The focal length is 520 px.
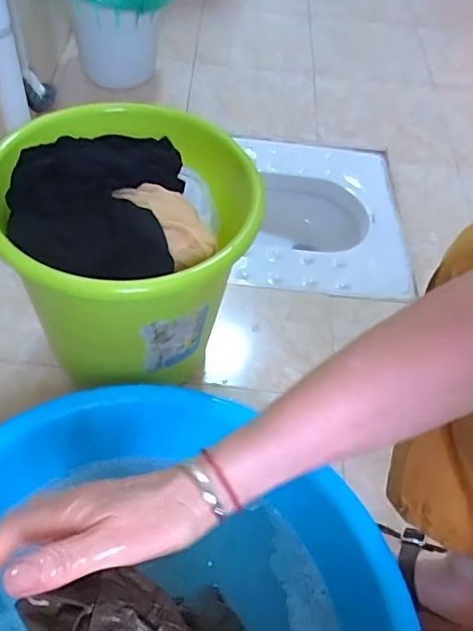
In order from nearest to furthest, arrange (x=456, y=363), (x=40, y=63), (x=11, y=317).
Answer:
1. (x=456, y=363)
2. (x=11, y=317)
3. (x=40, y=63)

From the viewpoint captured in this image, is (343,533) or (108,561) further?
(343,533)

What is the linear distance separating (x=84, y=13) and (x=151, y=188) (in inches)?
27.26

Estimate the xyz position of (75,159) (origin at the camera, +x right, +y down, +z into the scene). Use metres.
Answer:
(-0.184, -0.178, 0.590)

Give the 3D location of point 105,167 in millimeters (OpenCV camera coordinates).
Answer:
(-149, -167, 588)

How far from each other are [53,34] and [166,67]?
258mm

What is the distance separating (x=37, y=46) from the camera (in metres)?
1.185

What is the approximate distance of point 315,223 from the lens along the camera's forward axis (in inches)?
45.26

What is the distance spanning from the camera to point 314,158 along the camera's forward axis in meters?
1.133

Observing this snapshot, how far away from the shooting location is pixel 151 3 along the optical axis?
40.32 inches

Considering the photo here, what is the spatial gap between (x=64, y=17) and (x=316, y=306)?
0.808 m

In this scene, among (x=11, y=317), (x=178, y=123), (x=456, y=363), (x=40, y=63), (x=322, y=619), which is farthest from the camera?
(x=40, y=63)

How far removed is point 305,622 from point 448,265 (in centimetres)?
39.6

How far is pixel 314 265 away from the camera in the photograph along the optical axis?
96.4cm

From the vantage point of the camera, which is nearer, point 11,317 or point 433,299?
point 433,299

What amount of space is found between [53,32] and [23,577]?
3.948 feet

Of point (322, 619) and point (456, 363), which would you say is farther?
point (322, 619)

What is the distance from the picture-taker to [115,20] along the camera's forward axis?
1.038 m

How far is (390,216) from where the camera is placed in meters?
1.070

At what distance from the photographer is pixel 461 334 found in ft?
1.003

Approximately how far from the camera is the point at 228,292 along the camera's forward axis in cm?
87.6

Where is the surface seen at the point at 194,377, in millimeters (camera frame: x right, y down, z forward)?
(-66, 98, 809)

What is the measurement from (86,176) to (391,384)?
420 millimetres
